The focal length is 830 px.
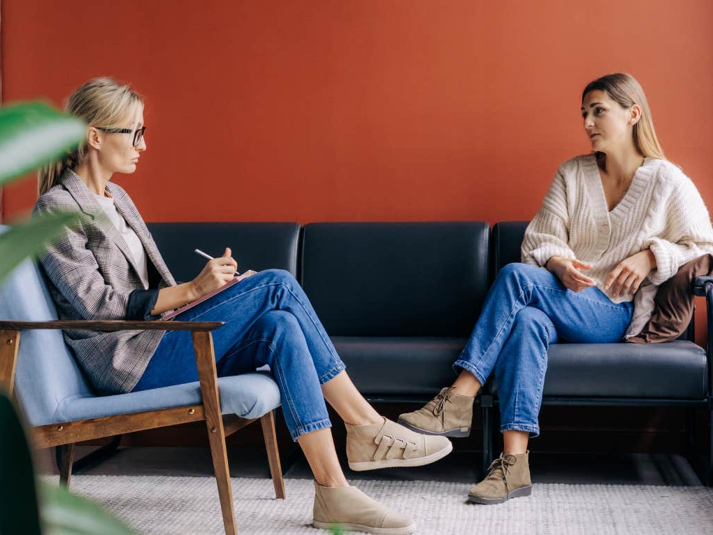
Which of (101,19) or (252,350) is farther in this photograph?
(101,19)

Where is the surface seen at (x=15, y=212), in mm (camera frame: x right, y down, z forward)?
(-1504, -241, 3611)

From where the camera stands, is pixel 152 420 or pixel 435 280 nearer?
pixel 152 420

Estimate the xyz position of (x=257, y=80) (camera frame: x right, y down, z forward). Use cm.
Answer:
(-42, -80, 352)

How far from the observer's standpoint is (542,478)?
2.82 m

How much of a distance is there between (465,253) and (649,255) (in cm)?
69

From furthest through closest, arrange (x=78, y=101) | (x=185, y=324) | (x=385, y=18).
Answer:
(x=385, y=18) > (x=78, y=101) > (x=185, y=324)

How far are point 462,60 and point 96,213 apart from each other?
10.7 ft

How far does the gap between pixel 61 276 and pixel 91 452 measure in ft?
4.60

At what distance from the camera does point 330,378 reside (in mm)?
2311

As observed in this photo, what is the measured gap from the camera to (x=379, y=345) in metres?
2.75

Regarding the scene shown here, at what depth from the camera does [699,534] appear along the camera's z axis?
2176 mm

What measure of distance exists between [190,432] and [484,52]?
1995 millimetres

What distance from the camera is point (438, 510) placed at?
2390 millimetres

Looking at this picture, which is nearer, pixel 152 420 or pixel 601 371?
pixel 152 420

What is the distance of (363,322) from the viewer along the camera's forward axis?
318 cm

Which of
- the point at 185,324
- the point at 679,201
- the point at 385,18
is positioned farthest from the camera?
the point at 385,18

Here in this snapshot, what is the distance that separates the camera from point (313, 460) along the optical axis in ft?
7.06

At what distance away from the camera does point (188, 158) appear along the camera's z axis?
3556mm

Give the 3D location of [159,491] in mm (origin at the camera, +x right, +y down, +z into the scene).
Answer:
(-634, 722, 2643)

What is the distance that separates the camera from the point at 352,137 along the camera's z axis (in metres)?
3.47

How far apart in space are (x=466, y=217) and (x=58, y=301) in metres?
1.79

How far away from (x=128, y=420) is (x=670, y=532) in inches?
56.4
